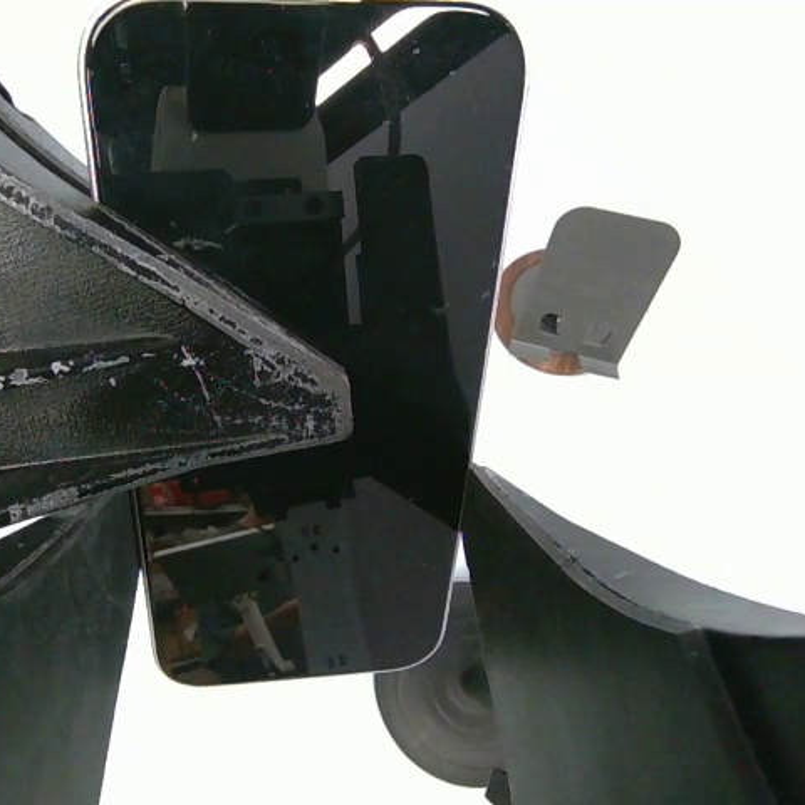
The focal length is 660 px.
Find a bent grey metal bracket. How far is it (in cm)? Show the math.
Location: (591, 294)
Endpoints: (558, 351), (624, 215)
Size in pixels = √((624 - 558)² + (351 - 215)²) = 151 px
True size ≈ 9.1 cm
Depth = focal length · true size / size in pixels = 660 · 9.1 / 151 = 39.8 cm
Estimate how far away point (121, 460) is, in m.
0.113
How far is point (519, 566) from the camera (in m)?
0.110
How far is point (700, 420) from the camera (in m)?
0.431
